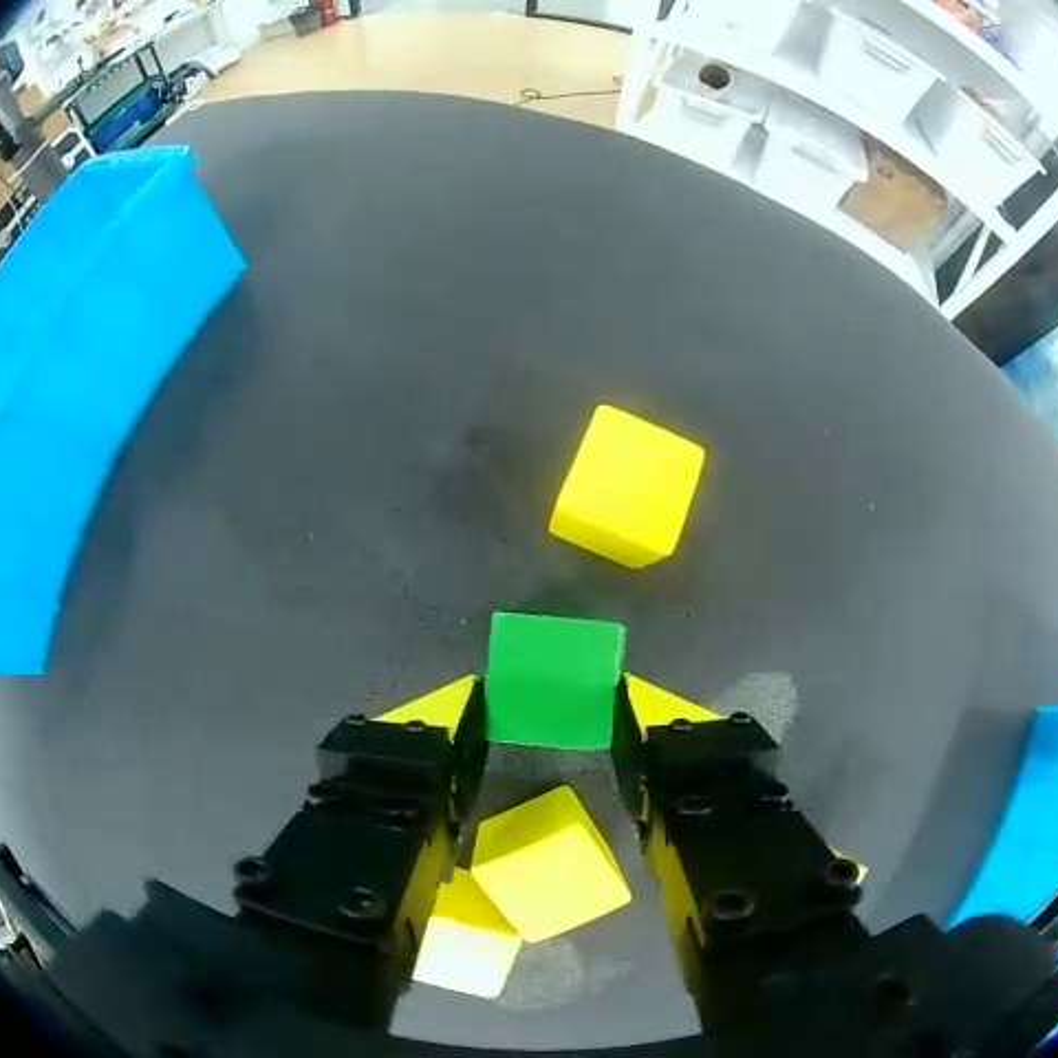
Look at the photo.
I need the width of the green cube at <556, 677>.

~1.2 inches

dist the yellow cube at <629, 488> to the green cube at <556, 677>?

~1.8 inches

